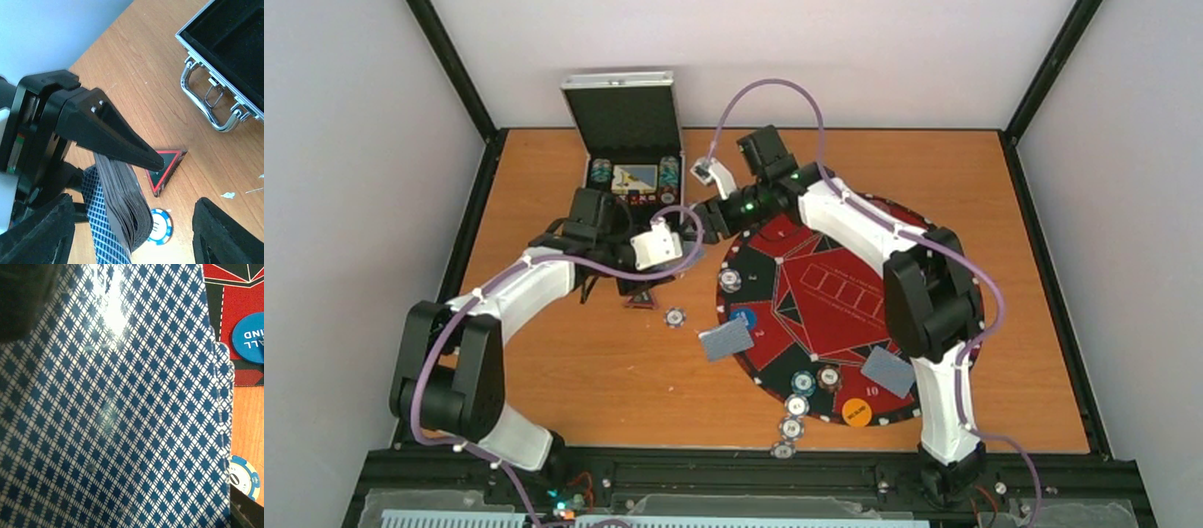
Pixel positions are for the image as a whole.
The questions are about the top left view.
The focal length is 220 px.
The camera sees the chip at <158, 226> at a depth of 252mm.
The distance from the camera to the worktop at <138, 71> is 367mm.
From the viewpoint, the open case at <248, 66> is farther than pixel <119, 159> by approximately 107mm.
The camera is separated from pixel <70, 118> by 119mm.
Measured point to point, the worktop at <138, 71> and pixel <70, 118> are 269mm apart.
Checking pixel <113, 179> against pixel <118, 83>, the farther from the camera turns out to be pixel <118, 83>.
